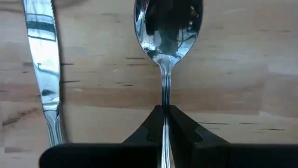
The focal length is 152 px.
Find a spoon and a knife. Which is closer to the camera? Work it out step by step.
Spoon: at (168, 28), depth ~ 8.9 cm
Knife: at (43, 70), depth ~ 11.2 cm
Depths: 8.9 < 11.2
Answer: spoon
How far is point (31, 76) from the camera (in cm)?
11.3
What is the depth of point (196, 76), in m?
0.119
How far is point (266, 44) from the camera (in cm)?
11.7
